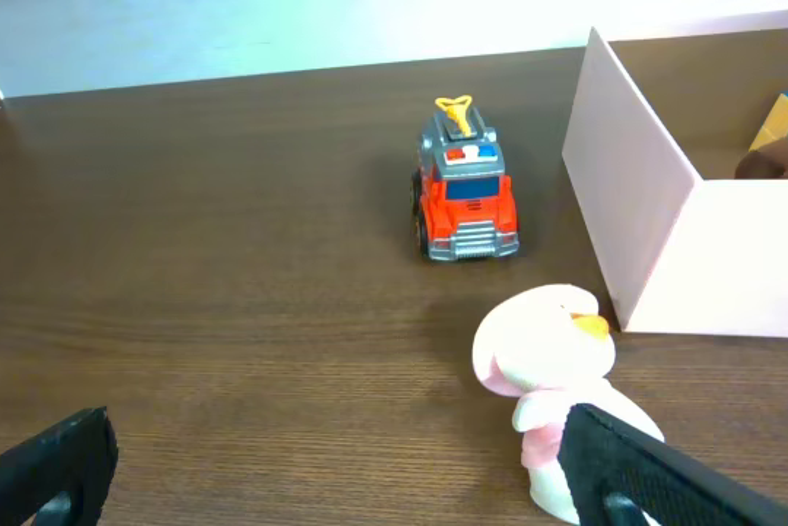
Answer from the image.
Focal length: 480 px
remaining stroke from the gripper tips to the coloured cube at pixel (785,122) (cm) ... 26
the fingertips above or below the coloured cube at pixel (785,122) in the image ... below
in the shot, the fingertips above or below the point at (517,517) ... above
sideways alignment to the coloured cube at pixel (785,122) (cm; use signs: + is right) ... +30
